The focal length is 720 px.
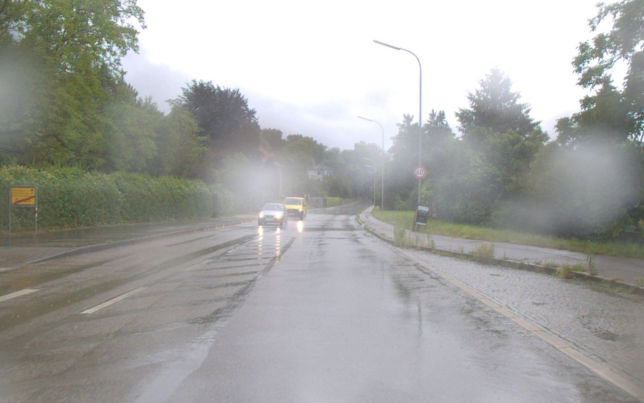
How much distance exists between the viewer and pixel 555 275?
1567 cm

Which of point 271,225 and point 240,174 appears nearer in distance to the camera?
point 271,225

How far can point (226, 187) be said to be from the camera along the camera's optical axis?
194ft

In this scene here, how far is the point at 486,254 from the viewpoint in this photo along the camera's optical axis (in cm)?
1971

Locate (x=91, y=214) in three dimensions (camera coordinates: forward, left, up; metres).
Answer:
(32.73, 10.50, -0.57)

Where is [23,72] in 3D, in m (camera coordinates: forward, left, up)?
(36.48, 15.09, 6.21)

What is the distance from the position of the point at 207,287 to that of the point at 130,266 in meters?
4.17

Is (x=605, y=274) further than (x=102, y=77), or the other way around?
(x=102, y=77)

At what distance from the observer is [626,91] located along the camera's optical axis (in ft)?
68.3

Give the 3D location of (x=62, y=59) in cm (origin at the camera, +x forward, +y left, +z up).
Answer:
(3606, 1301, 676)

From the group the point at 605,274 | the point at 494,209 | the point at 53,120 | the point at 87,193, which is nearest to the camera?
the point at 605,274

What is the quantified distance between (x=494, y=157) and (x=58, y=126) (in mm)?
23941

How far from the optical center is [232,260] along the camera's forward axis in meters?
17.8

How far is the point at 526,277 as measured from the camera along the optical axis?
49.6ft

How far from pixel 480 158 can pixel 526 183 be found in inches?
238

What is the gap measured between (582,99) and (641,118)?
2040 millimetres

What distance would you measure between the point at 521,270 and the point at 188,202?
3221cm

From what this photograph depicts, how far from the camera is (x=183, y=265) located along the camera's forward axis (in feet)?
52.8

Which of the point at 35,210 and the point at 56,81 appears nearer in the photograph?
the point at 35,210

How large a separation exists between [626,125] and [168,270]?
13.8 m

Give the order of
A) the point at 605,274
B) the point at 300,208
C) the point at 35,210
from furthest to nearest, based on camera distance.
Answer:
the point at 300,208 > the point at 35,210 > the point at 605,274

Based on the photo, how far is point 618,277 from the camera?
1416 cm

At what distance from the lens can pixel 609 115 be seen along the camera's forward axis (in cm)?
2129
